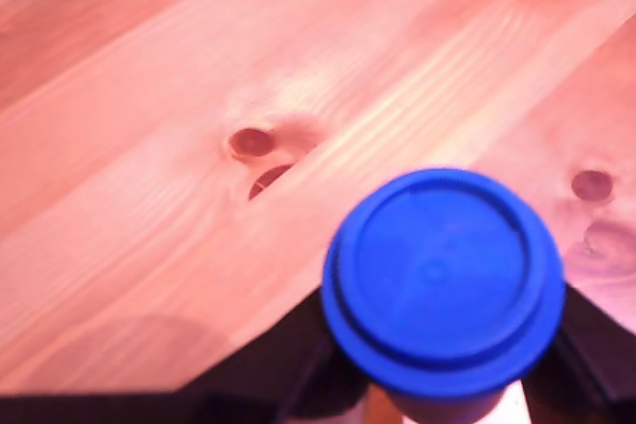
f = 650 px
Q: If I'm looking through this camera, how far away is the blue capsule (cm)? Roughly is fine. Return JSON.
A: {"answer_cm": 8}
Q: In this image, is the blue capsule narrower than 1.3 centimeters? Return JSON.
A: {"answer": false}
